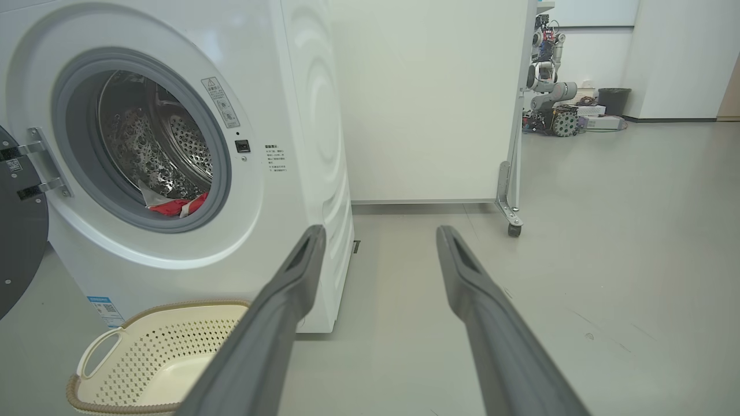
Estimate depth: point (591, 314). In cm, please. Just the number.
69.5
Point (539, 134) or point (661, 396), which one's closer?
point (661, 396)
If I'm looking through this camera, how far away is point (420, 275)? In cm, please. Just the number.
87.1
Measured from the camera, is point (496, 204) farther than point (610, 43)? Answer yes or no.
No.
Depth reading at point (611, 87)? In cm, please. Just the number.
223.2
What distance is there between point (539, 134) and point (661, 396)? In cm, please. Just the number.
215.3
Point (420, 275) to point (611, 87), how far? In cm, please. Just the number.
260.0
